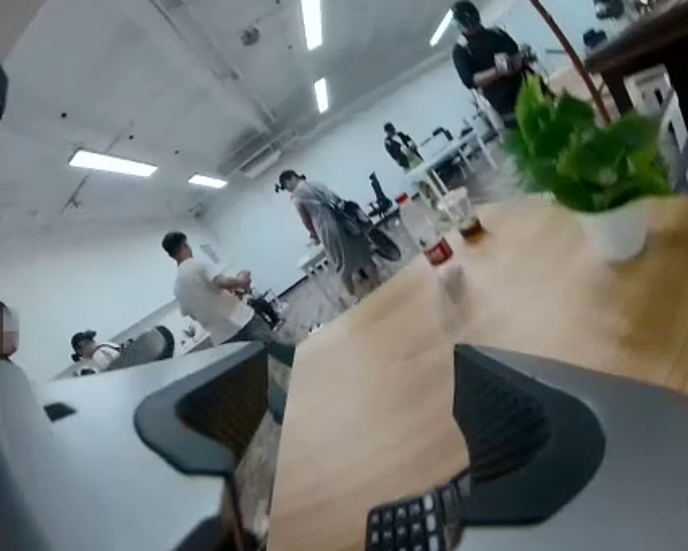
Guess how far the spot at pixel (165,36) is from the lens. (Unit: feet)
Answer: 4.5 ft
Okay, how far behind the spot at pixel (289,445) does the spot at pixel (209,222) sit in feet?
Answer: 17.5 ft
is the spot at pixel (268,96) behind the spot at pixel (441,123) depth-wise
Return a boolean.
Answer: false
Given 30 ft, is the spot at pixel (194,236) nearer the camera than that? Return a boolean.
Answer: true
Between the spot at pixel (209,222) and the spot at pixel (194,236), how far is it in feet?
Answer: 2.3 ft
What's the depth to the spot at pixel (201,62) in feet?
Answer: 6.6 ft
